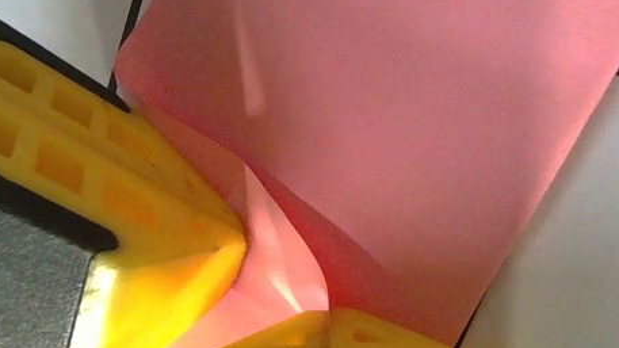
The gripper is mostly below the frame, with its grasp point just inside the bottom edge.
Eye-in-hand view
**Vertical offset of the pink paper at pixel column 402, row 2 w.r.t. gripper axis, tool frame.**
Aligning the fingers with the pink paper at pixel column 402, row 2, as seen in the wrist camera, takes a vertical move of 5.3 cm up.

**sideways offset the pink paper at pixel column 402, row 2 vs gripper**
I need to move sideways to line up with the pink paper at pixel column 402, row 2, and the move is 1.2 cm right.

**Along the approach direction, how far is the pink paper at pixel column 402, row 2 past the fingertips?**
Along the tool axis, the pink paper at pixel column 402, row 2 sits beyond the tool tip by 2.4 cm.

